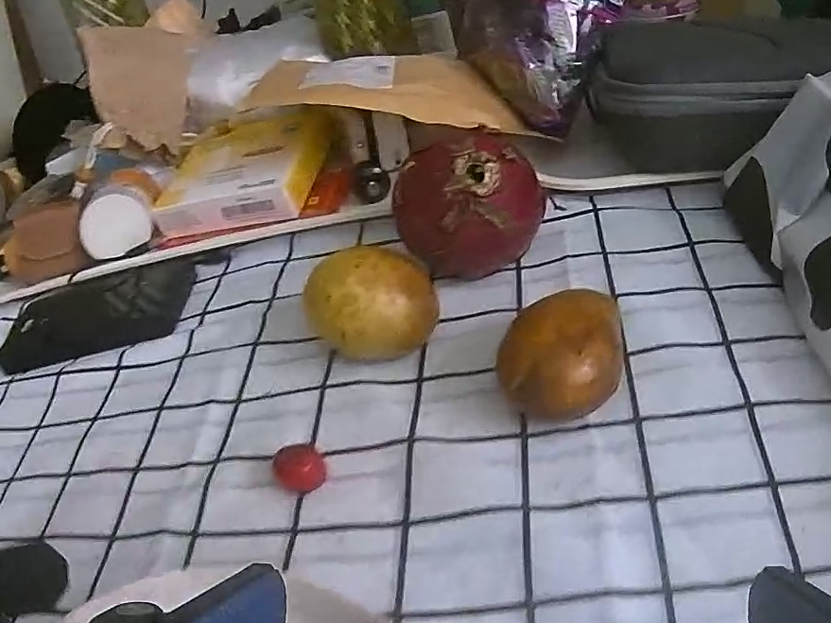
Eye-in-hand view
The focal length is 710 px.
If the photo is trimmed a little at a time from the top, which of the dark red fruit at (x=468, y=200) or the brown fruit at (x=562, y=350) gets cut off first?

the dark red fruit

In normalised coordinates running from -1 at the right edge to +1 at the left edge, is the brown fruit at (x=562, y=350)'s horizontal coordinate negative or positive?

negative

